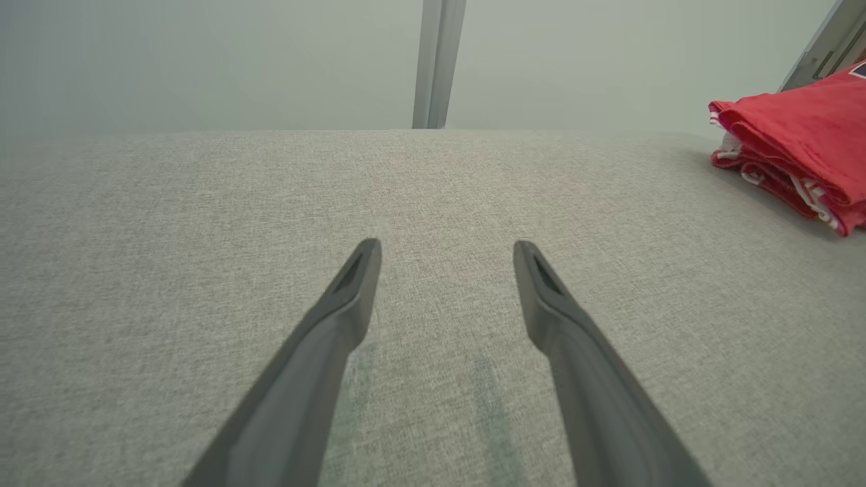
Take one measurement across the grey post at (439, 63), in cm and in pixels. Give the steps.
Actual size ≈ 7.0 cm
Endpoints: (417, 62), (455, 65)
Apparent size = √((455 − 417)² + (65 − 62)²) = 38 px
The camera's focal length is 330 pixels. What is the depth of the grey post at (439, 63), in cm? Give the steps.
Distance from the camera = focal length × actual size ÷ apparent size = 330 × 7.0 ÷ 38 = 60.8 cm
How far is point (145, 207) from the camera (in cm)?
17.8
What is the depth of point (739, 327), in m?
0.169
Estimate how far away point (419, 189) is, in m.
0.227
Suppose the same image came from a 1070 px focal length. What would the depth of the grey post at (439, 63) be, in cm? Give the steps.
Distance from the camera = focal length × actual size ÷ apparent size = 1070 × 7.0 ÷ 38 = 197.1 cm
